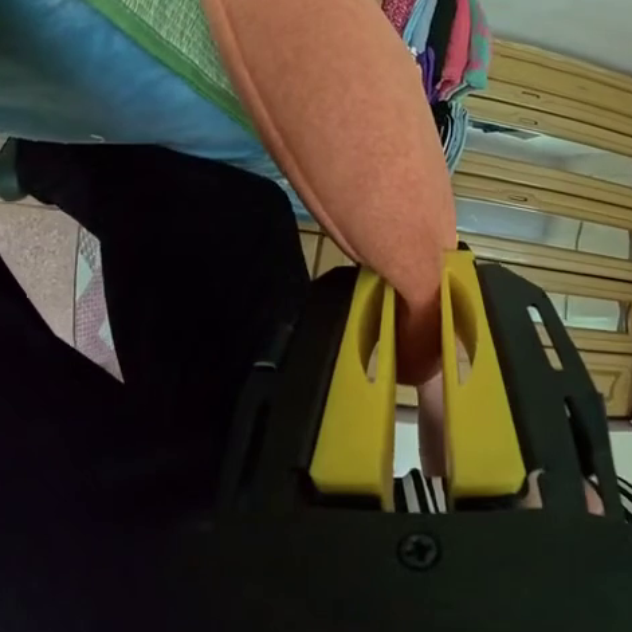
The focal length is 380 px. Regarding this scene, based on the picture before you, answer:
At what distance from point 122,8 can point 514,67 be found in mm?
1671

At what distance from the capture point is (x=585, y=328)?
56.21 inches

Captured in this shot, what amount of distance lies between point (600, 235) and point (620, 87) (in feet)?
2.42

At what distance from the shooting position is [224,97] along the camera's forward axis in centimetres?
28.7

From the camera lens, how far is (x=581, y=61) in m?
1.17

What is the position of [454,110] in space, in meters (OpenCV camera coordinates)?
(0.414, -0.652, 1.023)

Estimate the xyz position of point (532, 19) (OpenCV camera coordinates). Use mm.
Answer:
(808, -1208, 1043)

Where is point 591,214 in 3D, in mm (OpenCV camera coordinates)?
(1175, -428, 1292)

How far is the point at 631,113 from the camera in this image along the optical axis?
1.13 meters

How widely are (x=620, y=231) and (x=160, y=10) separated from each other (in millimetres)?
1852

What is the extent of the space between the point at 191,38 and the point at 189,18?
0.58 inches

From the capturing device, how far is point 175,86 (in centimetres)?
25.1

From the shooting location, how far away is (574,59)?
116.2 centimetres

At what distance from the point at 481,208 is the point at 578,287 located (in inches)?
23.02

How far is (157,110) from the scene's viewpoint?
281 mm

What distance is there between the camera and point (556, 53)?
3.887 feet

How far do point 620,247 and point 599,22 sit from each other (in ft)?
3.35

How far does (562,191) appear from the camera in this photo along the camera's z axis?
129.8cm
